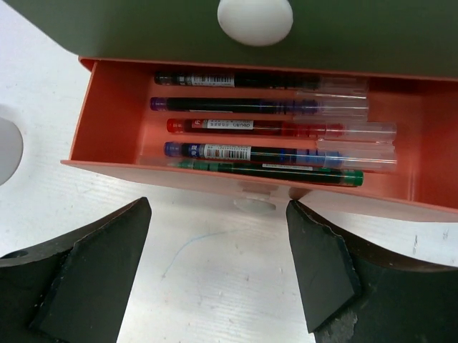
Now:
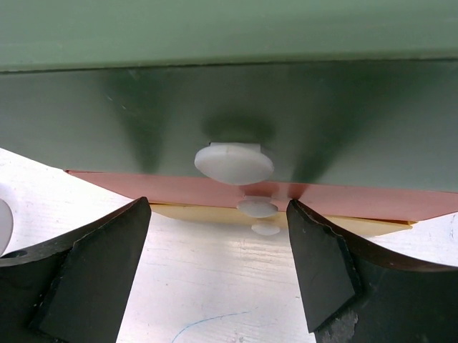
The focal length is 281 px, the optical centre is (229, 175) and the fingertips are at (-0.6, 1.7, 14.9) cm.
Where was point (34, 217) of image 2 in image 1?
[43, 138]
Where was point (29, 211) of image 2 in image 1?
[38, 133]
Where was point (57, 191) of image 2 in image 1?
[65, 114]
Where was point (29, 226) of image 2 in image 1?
[39, 146]
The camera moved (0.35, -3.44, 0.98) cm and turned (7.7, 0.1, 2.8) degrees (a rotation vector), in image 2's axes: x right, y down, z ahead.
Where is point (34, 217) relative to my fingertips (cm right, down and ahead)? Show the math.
Same point in image 1: (43, 138)
Lens distortion: small
Without the rotation = (43, 138) rotated by (-7.7, -0.1, -2.8) degrees = (43, 185)
Shift in y = 185 − 217 = -32 px
Pixels from centre = 185 − 175 = 10 px
Depth = (focal length × move down − pixels from centre × move ahead) / shift = (281 × (-3.44) − 10 × 0.98) / (-32) = (-966.64 − 9.8) / (-32) = -976.44 / (-32) = 30.5 cm
Right of the camera ≈ -21.4 cm
Down from the camera ≈ 4.6 cm
From the fingertips = (right, down, depth) − fingertips = (-21.4, 4.6, 30.5) − (-0.6, 1.7, 14.9) = (-20.8, 2.9, 15.6) cm
Between the fingers? no
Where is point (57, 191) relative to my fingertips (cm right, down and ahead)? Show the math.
Same point in image 1: (65, 114)
Lens distortion: small
Without the rotation = (65, 114) rotated by (-7.7, -0.1, -2.8) degrees = (65, 160)
Shift in y = 160 − 191 = -31 px
Pixels from centre = 160 − 175 = -15 px
Depth = (focal length × move down − pixels from centre × move ahead) / shift = (281 × (-3.44) − (-15) × 0.98) / (-31) = (-966.64 − (-14.7)) / (-31) = -951.94 / (-31) = 30.7 cm
Right of the camera ≈ -19.0 cm
Down from the camera ≈ 1.7 cm
From the fingertips = (right, down, depth) − fingertips = (-19.0, 1.7, 30.7) − (-0.6, 1.7, 14.9) = (-18.4, 0.0, 15.8) cm
Between the fingers? no
